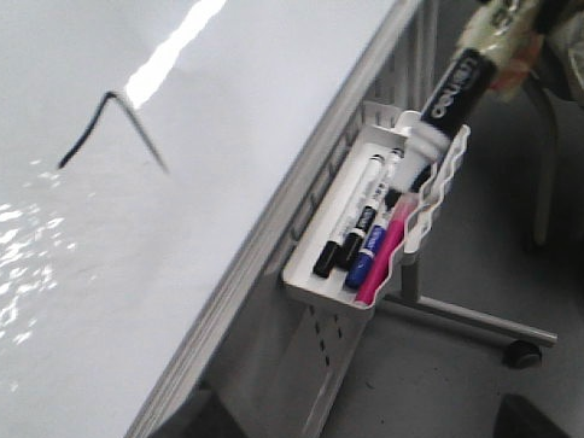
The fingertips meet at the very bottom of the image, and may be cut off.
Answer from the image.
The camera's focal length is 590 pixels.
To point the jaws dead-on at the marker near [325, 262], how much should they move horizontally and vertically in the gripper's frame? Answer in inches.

left by 0.9 inches and down by 4.3 inches

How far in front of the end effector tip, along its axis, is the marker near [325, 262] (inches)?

around 15.5 inches

